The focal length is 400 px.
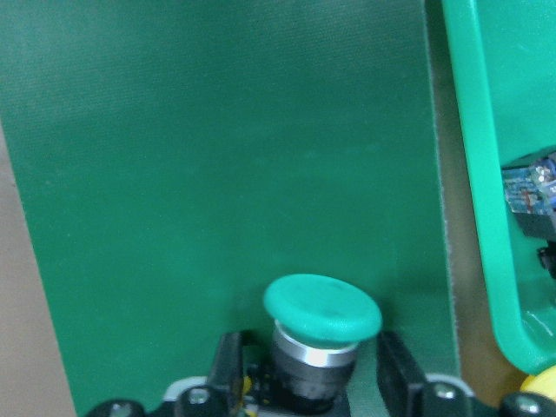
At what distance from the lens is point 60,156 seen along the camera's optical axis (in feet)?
0.46

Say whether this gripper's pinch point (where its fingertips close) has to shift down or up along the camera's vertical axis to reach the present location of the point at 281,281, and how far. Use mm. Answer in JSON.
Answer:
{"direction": "up", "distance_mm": 33}

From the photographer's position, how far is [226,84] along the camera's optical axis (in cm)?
13.6

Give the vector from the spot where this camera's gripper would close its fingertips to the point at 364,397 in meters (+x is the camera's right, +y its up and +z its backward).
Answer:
(0.020, -0.013, 0.006)

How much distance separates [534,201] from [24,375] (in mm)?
288

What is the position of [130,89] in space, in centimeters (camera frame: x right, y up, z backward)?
(-5.2, 4.0, -13.6)

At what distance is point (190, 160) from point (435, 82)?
132mm

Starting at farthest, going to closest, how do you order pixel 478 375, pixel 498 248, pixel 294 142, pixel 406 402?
pixel 478 375, pixel 498 248, pixel 294 142, pixel 406 402

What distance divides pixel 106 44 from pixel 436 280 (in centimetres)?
14.1

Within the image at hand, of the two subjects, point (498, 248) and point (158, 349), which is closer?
point (158, 349)

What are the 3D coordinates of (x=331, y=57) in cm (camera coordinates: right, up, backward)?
(1.6, 5.0, -13.5)

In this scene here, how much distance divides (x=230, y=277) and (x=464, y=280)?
0.14m

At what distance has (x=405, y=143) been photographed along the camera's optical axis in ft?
0.45

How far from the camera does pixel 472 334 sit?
223 mm

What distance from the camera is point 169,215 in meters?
0.14

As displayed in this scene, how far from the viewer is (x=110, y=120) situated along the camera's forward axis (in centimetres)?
13.7

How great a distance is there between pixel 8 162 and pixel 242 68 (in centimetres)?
15.7

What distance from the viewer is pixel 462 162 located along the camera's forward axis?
20.5 cm

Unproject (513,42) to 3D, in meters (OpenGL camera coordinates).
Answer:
(0.114, 0.081, -0.198)

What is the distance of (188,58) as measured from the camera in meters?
0.14

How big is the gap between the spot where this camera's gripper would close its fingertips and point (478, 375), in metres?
0.13

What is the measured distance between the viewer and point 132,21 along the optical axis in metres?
0.13

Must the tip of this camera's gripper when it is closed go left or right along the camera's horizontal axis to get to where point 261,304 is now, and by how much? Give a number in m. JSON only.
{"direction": "left", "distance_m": 0.019}

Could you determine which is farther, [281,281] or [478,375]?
[478,375]

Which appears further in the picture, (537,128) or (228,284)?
(537,128)

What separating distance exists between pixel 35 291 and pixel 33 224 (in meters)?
0.10

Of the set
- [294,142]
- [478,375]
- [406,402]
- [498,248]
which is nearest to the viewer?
[406,402]
